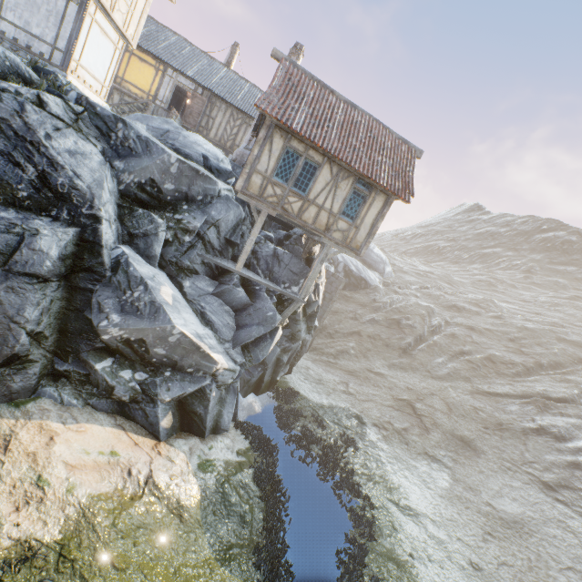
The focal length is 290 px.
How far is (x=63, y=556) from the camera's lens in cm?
577

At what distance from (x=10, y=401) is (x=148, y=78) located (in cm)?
2179

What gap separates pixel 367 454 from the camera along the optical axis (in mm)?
16150

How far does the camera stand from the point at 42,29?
11126 mm

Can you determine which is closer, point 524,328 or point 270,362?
point 270,362

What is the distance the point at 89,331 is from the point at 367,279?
36428 millimetres

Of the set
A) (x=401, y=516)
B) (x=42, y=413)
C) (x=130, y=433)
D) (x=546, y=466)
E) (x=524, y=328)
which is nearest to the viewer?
(x=42, y=413)

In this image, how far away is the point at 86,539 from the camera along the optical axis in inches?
246

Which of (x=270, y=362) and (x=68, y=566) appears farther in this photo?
(x=270, y=362)

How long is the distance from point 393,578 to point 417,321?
27.0 m

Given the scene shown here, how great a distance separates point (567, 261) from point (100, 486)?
358ft

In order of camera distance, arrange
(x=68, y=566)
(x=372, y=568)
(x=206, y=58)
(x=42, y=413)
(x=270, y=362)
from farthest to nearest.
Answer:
1. (x=206, y=58)
2. (x=270, y=362)
3. (x=372, y=568)
4. (x=42, y=413)
5. (x=68, y=566)

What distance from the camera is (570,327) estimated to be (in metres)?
40.2

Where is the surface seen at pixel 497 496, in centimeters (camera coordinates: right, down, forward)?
(1112, 1106, 1566)

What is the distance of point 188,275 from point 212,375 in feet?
14.0

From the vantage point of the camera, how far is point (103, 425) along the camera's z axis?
8.74 meters

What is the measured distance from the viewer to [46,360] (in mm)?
8036

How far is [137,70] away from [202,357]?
21.1 meters

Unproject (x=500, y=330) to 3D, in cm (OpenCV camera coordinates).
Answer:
(2600, 485, 3618)

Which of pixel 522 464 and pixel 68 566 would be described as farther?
pixel 522 464

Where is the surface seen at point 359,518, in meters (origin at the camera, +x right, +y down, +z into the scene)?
(2.77, 9.22, 11.80)

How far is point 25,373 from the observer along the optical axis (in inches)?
296

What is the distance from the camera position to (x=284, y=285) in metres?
14.2
